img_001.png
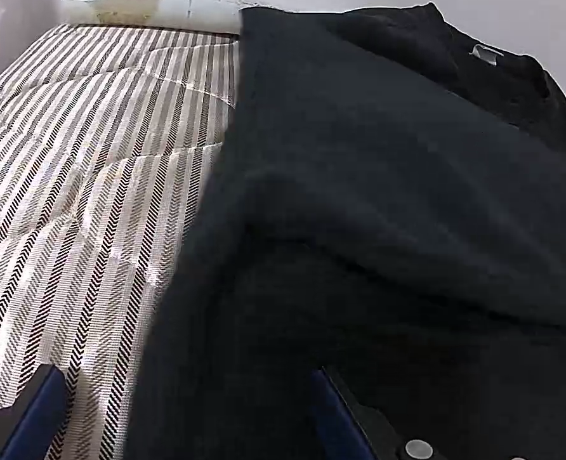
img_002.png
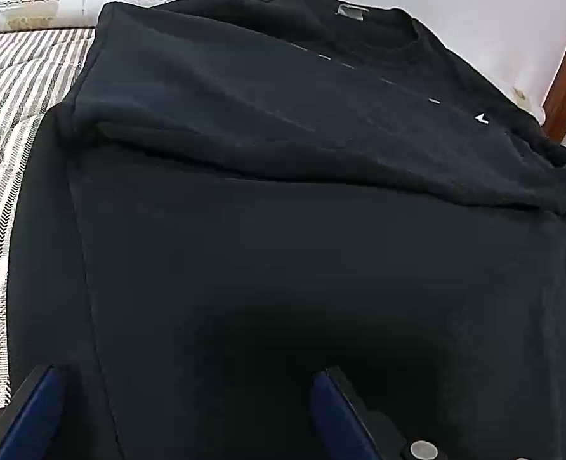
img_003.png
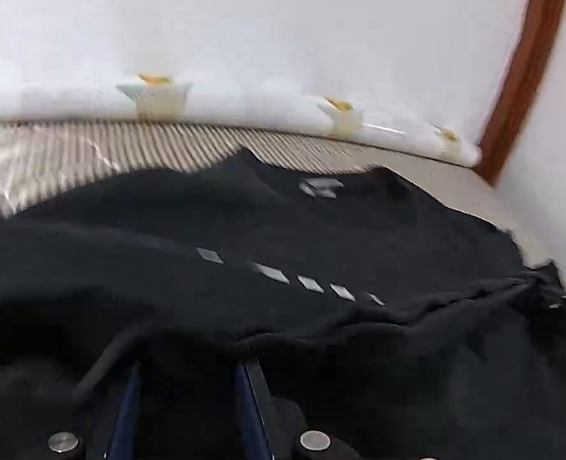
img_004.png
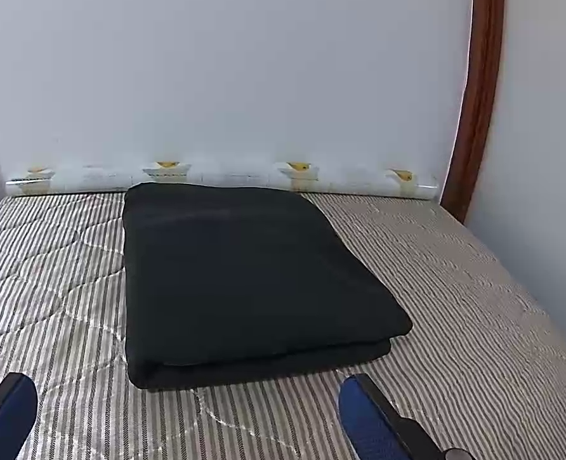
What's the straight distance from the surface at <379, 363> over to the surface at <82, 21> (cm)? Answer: About 66.8 cm.
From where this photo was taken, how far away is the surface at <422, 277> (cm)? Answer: About 56.1 cm.
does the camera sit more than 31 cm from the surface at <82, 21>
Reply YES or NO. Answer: YES.
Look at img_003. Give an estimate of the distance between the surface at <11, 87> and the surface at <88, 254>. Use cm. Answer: About 26.9 cm.
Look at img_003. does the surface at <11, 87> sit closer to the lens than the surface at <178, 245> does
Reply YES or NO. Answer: NO.
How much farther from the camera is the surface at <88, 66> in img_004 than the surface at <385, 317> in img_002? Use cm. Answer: 41.4 cm.
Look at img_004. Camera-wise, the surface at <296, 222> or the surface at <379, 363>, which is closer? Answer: The surface at <379, 363>.
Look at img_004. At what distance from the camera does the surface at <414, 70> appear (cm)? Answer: About 75.3 cm.
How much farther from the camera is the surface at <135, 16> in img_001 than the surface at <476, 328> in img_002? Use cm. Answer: 11.7 cm.
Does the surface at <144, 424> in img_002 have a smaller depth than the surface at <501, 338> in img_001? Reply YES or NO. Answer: YES.
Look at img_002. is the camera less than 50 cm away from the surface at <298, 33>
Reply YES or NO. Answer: YES.
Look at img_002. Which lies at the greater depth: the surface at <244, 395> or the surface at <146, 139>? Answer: The surface at <146, 139>.
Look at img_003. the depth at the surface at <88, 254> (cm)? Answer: About 18.6 cm.
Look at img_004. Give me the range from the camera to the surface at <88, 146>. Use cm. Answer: About 63.0 cm.
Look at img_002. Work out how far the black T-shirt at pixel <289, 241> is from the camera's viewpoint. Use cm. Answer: About 16.5 cm.
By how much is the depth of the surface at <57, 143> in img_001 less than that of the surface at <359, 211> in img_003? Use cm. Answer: 18.1 cm.
